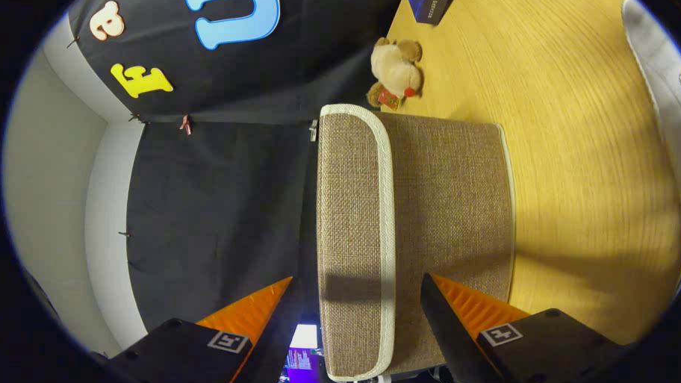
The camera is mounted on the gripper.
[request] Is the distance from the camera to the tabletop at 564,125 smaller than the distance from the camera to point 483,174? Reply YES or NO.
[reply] YES
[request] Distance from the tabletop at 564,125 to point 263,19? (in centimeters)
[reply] 84 centimeters
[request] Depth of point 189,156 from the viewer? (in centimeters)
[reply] 111 centimeters
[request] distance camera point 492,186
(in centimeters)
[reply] 19 centimeters
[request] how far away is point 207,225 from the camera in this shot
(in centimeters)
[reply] 103 centimeters
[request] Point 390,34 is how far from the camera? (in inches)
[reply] 23 inches
